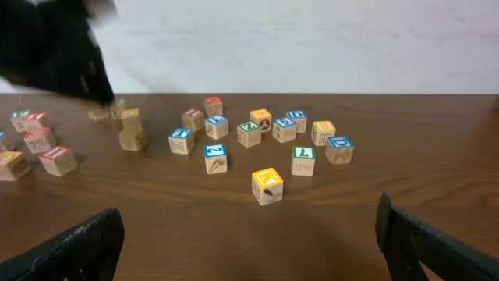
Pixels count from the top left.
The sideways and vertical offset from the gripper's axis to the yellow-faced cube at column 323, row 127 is 12 cm right and 8 cm down.
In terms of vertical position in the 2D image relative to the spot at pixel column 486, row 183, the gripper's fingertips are further down.
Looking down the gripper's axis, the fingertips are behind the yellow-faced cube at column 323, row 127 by 32 cm.
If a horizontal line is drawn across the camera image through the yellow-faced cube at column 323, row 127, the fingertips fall below it.
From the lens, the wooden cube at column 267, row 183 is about 30 cm away.
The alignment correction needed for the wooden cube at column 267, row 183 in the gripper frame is 2 cm right and 10 cm down.
